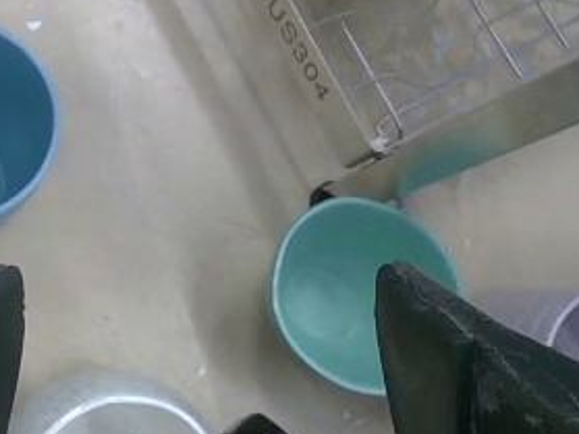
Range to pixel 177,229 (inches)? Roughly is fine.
That's 16 in.
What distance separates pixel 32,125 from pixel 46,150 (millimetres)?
36 mm or so.
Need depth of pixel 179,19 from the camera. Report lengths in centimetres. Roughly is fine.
Approximately 43 cm.
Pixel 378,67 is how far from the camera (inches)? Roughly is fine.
I'd say 19 in.
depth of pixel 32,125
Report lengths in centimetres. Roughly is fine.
The depth is 32 cm.
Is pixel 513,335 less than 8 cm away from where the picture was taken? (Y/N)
N.
